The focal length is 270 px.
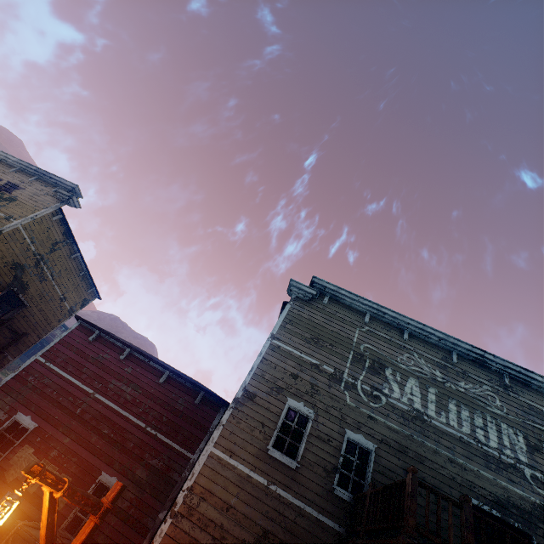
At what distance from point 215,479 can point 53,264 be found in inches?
639

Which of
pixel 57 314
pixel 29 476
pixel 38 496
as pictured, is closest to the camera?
pixel 29 476

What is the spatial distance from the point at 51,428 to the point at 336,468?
32.6 feet

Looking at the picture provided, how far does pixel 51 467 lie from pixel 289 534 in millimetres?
8088

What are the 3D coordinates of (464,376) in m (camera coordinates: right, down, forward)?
(7.50, 4.09, 10.60)

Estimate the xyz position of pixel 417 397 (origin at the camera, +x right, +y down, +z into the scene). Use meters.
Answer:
(5.20, 4.47, 9.70)

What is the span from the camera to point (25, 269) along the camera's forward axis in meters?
15.2

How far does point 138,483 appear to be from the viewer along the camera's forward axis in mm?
9086

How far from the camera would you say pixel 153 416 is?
10.5 meters

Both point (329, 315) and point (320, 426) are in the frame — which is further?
point (329, 315)

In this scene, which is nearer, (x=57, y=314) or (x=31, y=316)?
(x=31, y=316)

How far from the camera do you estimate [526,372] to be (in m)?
10.8

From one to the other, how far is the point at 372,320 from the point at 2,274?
18.8 meters

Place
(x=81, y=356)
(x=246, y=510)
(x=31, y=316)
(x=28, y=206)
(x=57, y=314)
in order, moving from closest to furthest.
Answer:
(x=246, y=510) < (x=81, y=356) < (x=28, y=206) < (x=31, y=316) < (x=57, y=314)

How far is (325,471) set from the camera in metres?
7.70

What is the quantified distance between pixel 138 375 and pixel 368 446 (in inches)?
364

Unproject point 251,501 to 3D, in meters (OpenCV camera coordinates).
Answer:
(-0.53, 5.88, 6.98)

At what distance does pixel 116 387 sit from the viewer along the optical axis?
436 inches

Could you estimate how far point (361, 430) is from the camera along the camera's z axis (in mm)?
8602

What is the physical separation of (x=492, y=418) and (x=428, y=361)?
2.54 m

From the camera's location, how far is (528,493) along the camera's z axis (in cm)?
810

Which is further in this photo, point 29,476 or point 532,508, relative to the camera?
point 532,508

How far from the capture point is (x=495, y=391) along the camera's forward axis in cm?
1038
